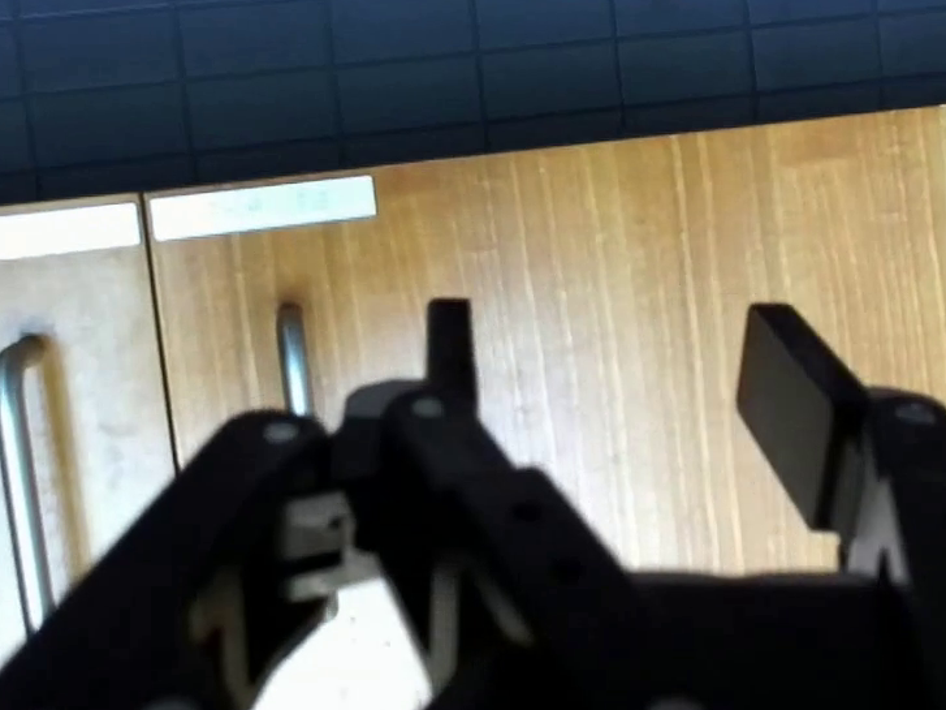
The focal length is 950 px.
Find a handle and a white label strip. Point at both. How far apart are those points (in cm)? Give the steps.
Handle: at (22, 352), depth ~ 31.3 cm
White label strip: at (306, 202), depth ~ 33.3 cm
Offset in the image plane ~ 10.3 cm
Depth offset = 33.3 - 31.3 = 2.0 cm
Distance = sqrt(offset in the image plane**2 + depth offset**2) = sqrt(10.3**2 + 2.0**2) = 10.5 cm
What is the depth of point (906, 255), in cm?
36.7
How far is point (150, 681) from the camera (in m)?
0.080
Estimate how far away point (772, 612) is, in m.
0.092
